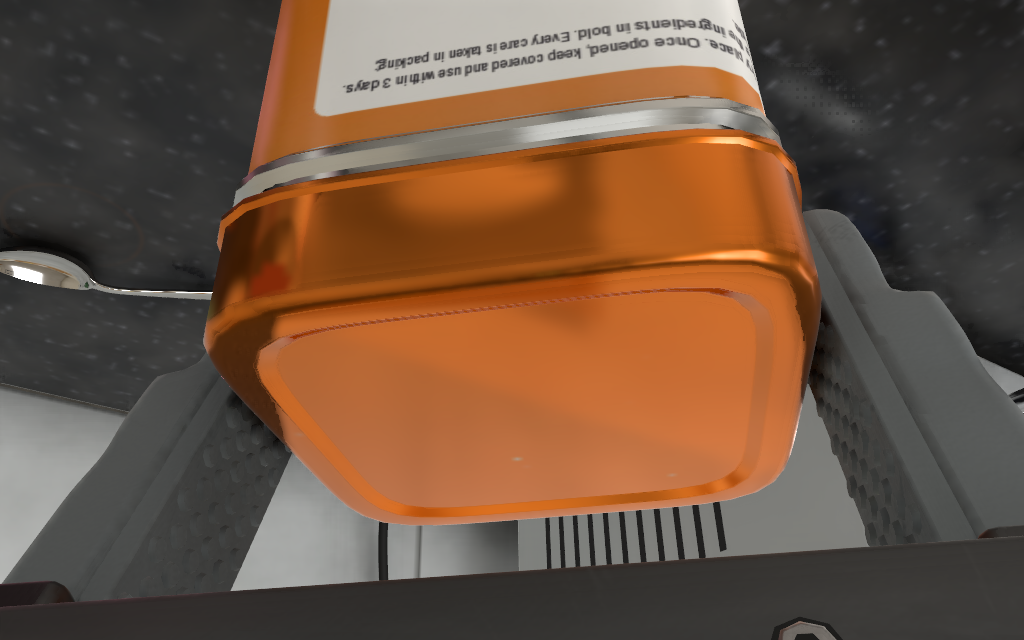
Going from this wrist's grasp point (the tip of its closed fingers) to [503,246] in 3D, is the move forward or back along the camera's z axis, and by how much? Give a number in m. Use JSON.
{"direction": "back", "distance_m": 0.056}

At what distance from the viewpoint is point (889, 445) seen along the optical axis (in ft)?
0.300

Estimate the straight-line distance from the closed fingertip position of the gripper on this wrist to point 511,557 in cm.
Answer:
53.2

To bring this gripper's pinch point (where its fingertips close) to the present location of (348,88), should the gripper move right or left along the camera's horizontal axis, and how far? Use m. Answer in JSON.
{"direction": "left", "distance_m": 0.027}

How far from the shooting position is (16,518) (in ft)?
1.582

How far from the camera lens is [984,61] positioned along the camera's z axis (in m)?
0.318

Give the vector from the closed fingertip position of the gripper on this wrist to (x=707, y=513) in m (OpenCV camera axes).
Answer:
(0.091, 0.099, 0.273)

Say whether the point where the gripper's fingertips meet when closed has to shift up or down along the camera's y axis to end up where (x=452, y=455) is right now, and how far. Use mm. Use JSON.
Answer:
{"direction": "down", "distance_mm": 25}

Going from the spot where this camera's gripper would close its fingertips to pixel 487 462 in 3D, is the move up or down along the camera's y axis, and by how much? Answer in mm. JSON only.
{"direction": "down", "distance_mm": 27}

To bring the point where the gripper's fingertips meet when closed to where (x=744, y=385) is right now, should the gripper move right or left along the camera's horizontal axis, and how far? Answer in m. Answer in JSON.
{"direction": "right", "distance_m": 0.027}

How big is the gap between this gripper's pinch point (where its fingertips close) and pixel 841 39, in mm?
215

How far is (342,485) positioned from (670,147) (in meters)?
0.078

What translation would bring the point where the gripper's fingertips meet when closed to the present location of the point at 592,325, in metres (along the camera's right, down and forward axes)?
(0.005, 0.005, -0.048)

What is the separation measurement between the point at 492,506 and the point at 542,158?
0.243 feet

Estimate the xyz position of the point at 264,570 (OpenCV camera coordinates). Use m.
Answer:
(-0.155, 0.157, 0.545)

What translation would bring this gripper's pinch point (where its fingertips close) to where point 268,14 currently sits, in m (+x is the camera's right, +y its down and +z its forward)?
(-0.088, -0.100, 0.143)

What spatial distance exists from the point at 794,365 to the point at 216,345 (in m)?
0.072

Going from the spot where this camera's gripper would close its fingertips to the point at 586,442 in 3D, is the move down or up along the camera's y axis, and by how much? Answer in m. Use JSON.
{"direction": "down", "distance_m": 0.023}

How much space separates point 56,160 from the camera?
353 millimetres

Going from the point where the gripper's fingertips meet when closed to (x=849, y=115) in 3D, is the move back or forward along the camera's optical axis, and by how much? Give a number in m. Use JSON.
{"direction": "forward", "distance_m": 0.187}
